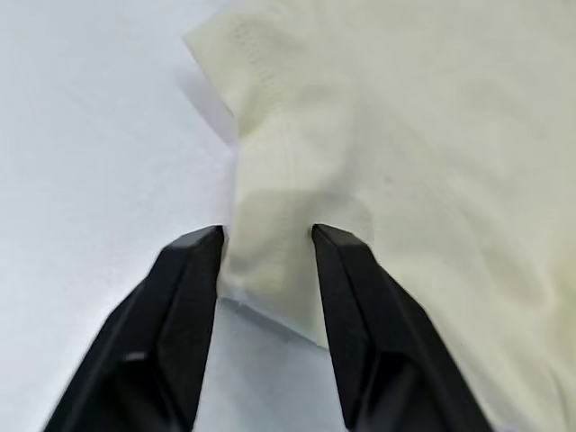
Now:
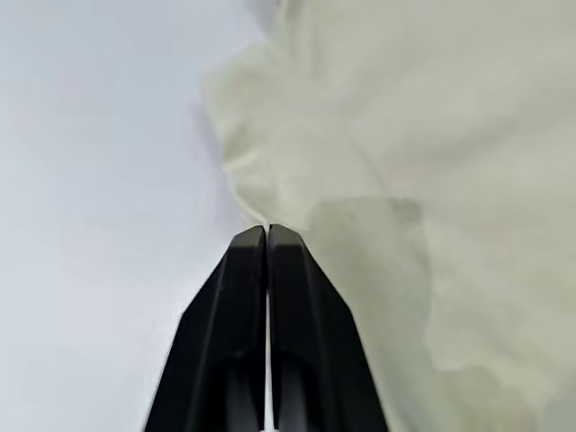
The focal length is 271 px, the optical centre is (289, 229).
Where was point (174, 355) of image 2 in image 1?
on the gripper
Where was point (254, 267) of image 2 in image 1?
on the gripper
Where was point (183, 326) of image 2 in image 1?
on the gripper
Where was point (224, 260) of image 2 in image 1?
on the gripper
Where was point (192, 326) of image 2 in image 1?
on the gripper
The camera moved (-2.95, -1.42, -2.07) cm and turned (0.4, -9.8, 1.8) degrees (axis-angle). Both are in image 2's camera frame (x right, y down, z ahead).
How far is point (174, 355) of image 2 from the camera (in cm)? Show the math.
Same point in image 1: it moves with the camera, so can't triangulate
Estimated depth ~ 5.8 cm
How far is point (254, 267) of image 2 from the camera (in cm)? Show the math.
Same point in image 1: it moves with the camera, so can't triangulate
Estimated depth ~ 6.9 cm
